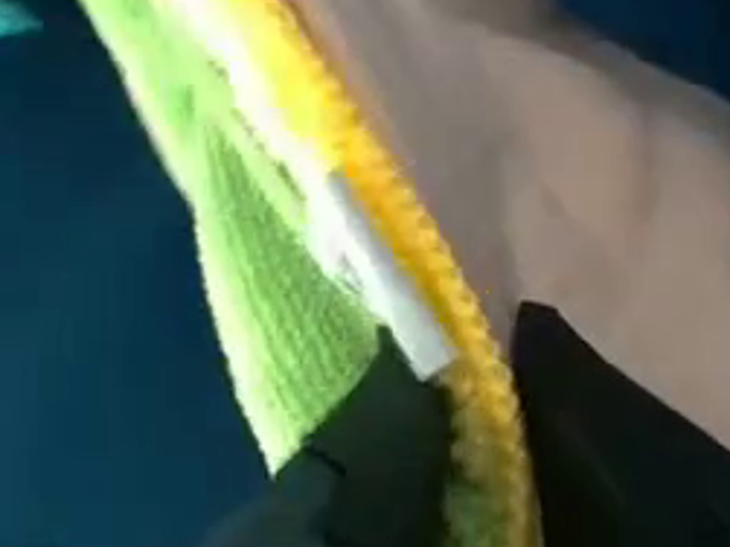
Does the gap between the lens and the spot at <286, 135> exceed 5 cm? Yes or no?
Yes.
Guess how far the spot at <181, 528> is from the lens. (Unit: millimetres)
Roughly 233 mm from the viewpoint.
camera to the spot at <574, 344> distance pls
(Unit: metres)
The camera is 0.10 m from the spot at <574, 344>.
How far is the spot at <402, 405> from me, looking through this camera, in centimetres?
Around 8 cm.
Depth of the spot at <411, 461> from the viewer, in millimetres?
70 mm, roughly.
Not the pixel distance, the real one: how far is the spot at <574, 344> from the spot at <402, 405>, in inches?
They're about 1 in apart.
